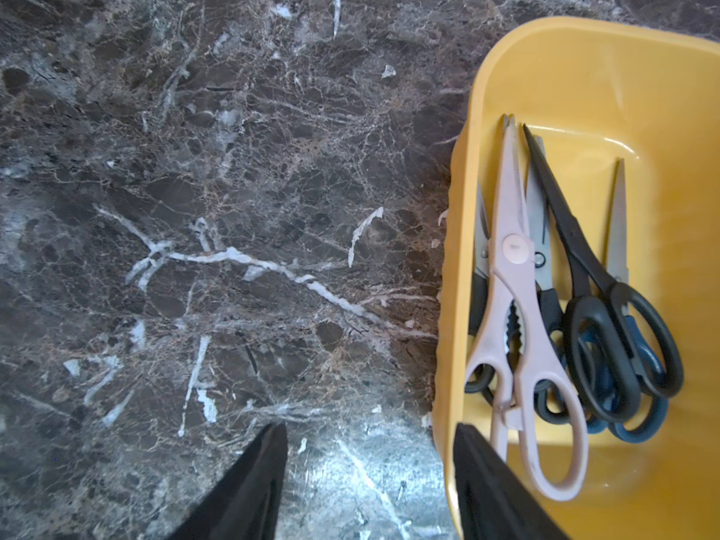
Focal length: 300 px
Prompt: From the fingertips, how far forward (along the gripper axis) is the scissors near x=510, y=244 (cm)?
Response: about 9.8 centimetres

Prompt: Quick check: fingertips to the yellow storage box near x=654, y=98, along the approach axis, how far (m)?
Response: about 0.133 metres

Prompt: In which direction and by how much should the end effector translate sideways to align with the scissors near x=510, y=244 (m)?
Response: 0.080 metres right

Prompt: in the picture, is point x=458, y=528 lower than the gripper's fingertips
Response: yes

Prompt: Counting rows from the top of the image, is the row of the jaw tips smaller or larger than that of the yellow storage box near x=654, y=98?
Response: larger

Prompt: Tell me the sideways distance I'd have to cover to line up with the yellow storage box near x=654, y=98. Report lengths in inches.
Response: 6.4 inches right

